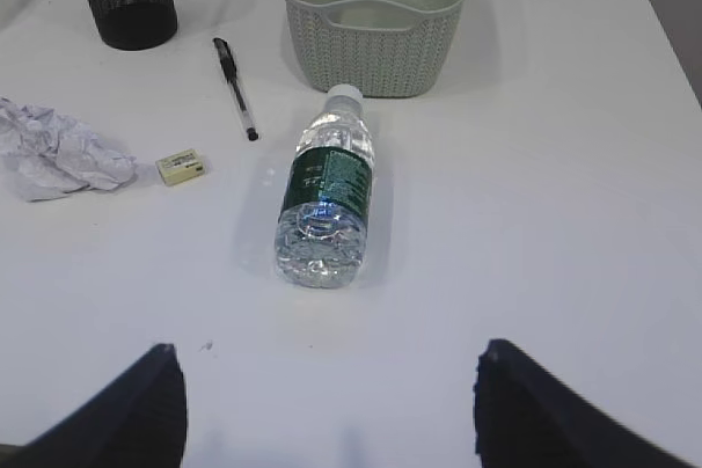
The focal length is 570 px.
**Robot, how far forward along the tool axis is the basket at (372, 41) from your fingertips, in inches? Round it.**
15 in

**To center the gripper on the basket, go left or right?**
Right

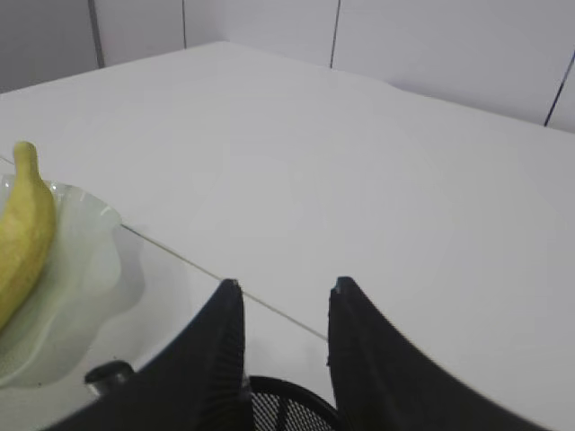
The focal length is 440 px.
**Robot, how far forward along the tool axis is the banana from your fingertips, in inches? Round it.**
8 in

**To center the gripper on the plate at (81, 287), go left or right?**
Left

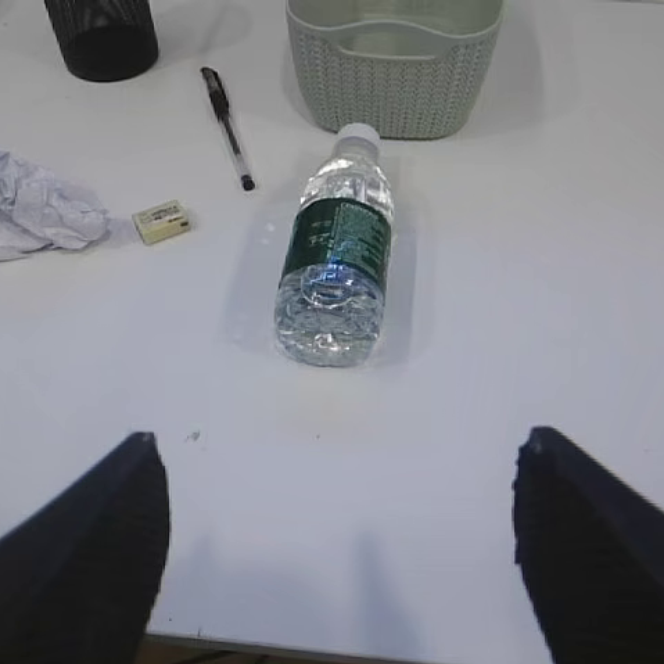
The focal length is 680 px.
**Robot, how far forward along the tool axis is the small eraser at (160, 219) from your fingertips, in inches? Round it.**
13 in

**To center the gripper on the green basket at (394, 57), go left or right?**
Right

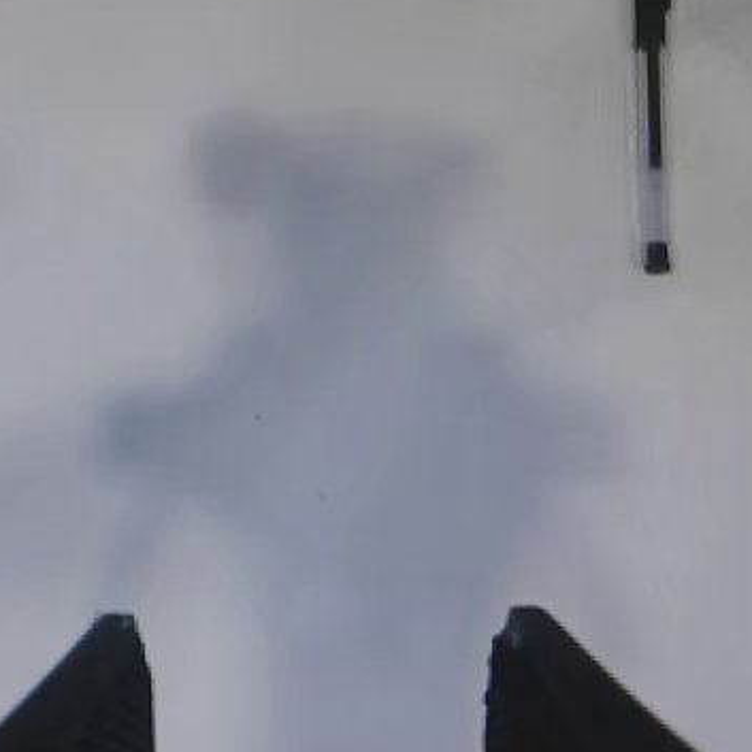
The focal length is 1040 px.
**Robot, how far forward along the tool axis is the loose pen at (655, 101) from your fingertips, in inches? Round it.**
11 in

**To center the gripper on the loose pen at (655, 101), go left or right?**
Right

